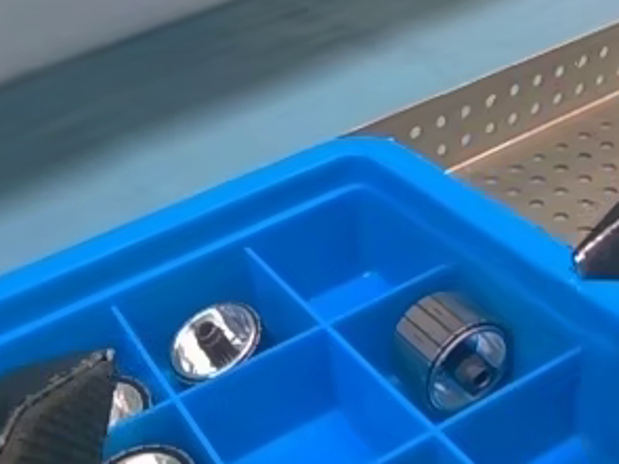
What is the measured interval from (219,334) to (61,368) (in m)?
0.176

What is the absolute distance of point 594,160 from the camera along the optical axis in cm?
38.4

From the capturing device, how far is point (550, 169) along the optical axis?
38.4 centimetres

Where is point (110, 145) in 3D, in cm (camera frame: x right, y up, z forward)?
(-11.1, 4.8, 46.4)

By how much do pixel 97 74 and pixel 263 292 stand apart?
32.4cm

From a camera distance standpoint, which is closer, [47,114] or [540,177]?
[540,177]

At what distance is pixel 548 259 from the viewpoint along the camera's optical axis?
0.776 ft

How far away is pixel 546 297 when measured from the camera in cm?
23.4

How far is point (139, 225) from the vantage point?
280 millimetres

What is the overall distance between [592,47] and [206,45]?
0.859 ft

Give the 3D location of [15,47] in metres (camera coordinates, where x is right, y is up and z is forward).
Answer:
(-0.191, 0.120, 0.544)

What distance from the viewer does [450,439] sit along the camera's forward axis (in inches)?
8.36

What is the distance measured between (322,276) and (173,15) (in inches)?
14.15

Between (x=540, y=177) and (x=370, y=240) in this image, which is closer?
(x=370, y=240)

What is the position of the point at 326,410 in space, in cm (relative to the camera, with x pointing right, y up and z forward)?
(0.5, -5.6, 25.6)

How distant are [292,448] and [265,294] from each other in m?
0.056

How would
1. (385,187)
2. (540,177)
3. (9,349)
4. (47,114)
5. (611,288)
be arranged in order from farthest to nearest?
(47,114)
(540,177)
(385,187)
(9,349)
(611,288)

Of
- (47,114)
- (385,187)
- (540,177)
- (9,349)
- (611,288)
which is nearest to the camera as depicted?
(611,288)

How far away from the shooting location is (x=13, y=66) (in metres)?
0.549

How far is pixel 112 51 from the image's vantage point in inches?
23.05

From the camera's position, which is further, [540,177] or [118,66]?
[118,66]

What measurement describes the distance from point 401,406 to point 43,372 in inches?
5.79

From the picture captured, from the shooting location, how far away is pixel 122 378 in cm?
25.6
